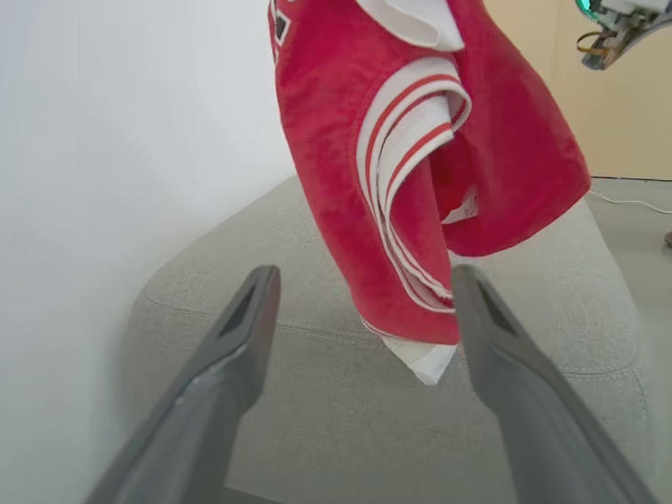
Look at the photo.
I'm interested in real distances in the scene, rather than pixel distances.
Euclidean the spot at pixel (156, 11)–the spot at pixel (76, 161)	21 cm
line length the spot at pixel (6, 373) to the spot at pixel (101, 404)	14 cm
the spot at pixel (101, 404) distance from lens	56 cm
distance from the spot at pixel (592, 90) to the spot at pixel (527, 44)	31 cm
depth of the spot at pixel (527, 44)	150 cm
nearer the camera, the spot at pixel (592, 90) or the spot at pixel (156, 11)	The spot at pixel (156, 11)
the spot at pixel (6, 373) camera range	44 cm
